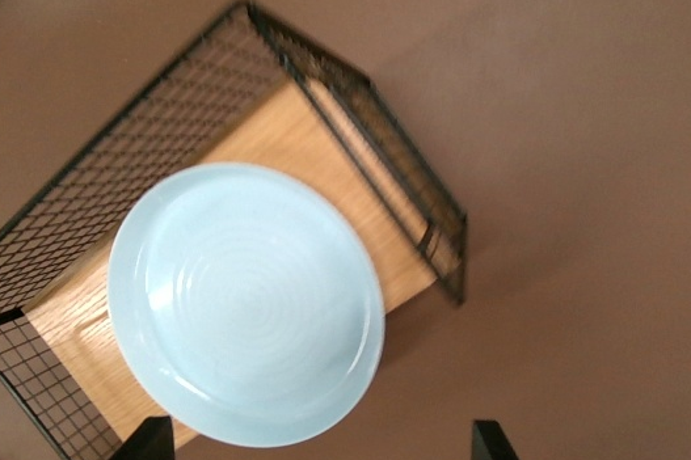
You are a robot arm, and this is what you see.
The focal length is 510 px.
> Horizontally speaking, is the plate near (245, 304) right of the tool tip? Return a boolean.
False
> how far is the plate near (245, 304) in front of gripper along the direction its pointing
Approx. 0.161 meters
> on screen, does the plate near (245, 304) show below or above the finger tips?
Above
